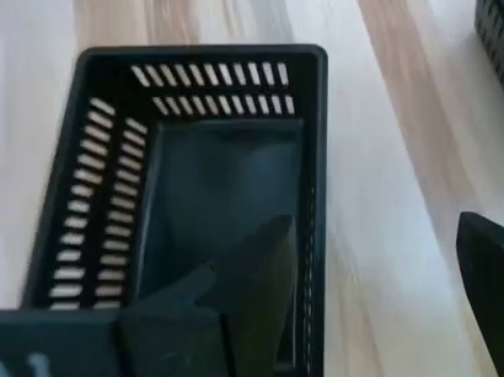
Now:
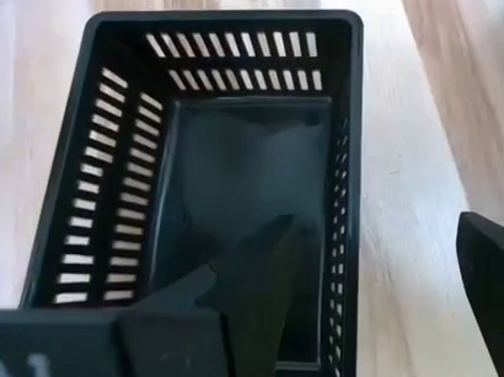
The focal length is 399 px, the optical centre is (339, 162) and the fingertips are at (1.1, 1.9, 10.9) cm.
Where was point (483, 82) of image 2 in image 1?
[441, 104]
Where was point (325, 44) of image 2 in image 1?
[294, 73]
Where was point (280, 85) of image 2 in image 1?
[256, 109]
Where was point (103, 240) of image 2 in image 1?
[93, 255]
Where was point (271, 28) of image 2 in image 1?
[246, 60]
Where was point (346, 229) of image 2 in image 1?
[314, 239]
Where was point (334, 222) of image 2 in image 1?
[306, 233]
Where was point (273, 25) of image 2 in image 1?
[248, 57]
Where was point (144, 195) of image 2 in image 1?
[130, 213]
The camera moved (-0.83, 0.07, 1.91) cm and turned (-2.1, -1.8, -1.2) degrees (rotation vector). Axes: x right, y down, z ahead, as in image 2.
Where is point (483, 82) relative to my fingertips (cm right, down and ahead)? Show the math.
In image 1: (441, 104)
Lens distortion: small
With the camera's turn undone = (441, 104) rotated by (2.1, 1.8, 1.2) degrees = (456, 91)
Shift in x = 456 - 483 = -27 px
Pixels from centre = 456 - 339 = 117 px
Depth = (focal length × move right - pixels from centre × move ahead) / shift = (399 × (-0.83) - 117 × 1.91) / (-27) = (-331.17 - 223.47) / (-27) = -554.64 / (-27) = 20.5 cm
Right of the camera = (x - centre x) × depth / focal length = (483 - 339) × 20.5 / 399 = 7.4 cm
Down from the camera = (y - centre y) × depth / focal length = (82 - 162) × 20.5 / 399 = -4.1 cm
From the fingertips = (right, down, depth) - fingertips = (7.4, -4.1, 20.5) - (1.1, 1.9, 10.9) = (6.3, -6.0, 9.6) cm
Is that point where the fingertips would close? no
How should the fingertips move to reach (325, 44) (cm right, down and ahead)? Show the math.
In image 1: (294, 73)
Lens distortion: small
With the camera's turn undone = (294, 73) rotated by (2.1, 1.8, 1.2) degrees = (308, 57)
Shift in x = 308 - 325 = -17 px
Pixels from centre = 308 - 339 = -31 px
Depth = (focal length × move right - pixels from centre × move ahead) / shift = (399 × (-0.83) - (-31) × 1.91) / (-17) = (-331.17 - (-59.21)) / (-17) = -271.96 / (-17) = 16.0 cm
Right of the camera = (x - centre x) × depth / focal length = (325 - 339) × 16.0 / 399 = -0.6 cm
Down from the camera = (y - centre y) × depth / focal length = (44 - 162) × 16.0 / 399 = -4.7 cm
From the fingertips = (right, down, depth) - fingertips = (-0.6, -4.7, 16.0) - (1.1, 1.9, 10.9) = (-1.7, -6.6, 5.1) cm
Is that point where the fingertips would close? no
